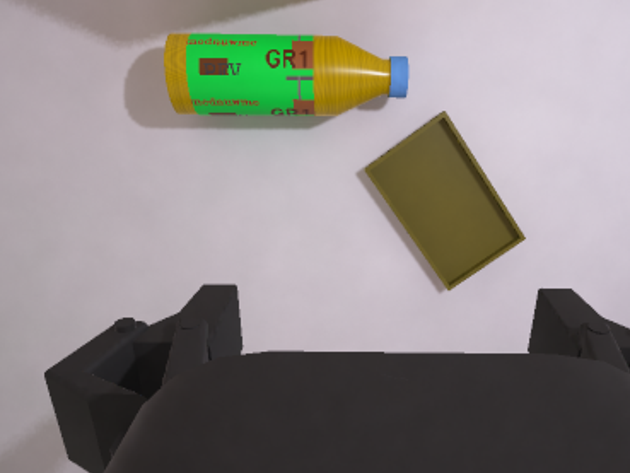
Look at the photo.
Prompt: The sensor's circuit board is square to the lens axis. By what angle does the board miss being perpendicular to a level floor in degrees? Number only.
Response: 78

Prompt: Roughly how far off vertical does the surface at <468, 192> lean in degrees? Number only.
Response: 90

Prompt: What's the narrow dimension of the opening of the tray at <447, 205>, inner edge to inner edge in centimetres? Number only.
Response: 8

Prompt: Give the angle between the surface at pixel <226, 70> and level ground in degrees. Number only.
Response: 1

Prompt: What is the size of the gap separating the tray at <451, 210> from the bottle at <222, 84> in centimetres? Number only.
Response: 3

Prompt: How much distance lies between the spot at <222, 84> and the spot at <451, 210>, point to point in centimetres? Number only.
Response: 21

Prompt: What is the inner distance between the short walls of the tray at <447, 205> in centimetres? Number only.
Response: 13

